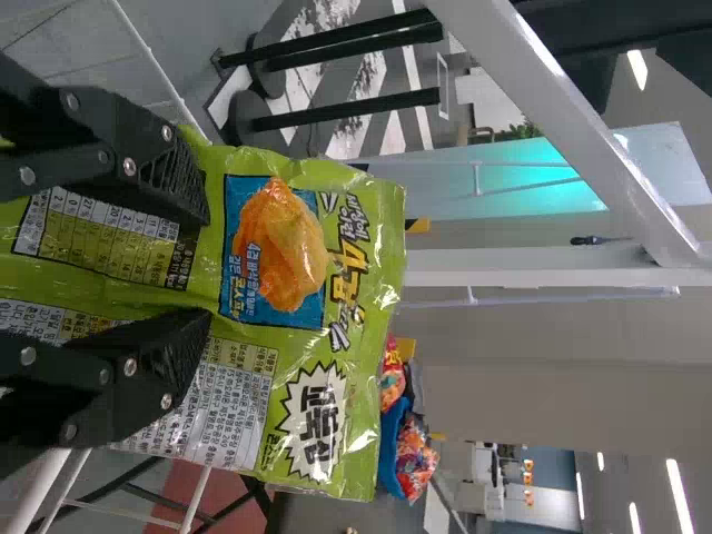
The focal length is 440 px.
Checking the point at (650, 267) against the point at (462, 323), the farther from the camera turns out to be the point at (462, 323).
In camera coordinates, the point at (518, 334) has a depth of 4.8 ft.
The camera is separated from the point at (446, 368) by 5.1 ft.
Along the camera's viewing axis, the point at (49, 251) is 0.5 ft out.
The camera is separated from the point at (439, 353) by 5.1 ft.
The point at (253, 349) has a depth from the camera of 0.6 ft.
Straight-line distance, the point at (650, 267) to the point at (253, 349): 0.6 ft.
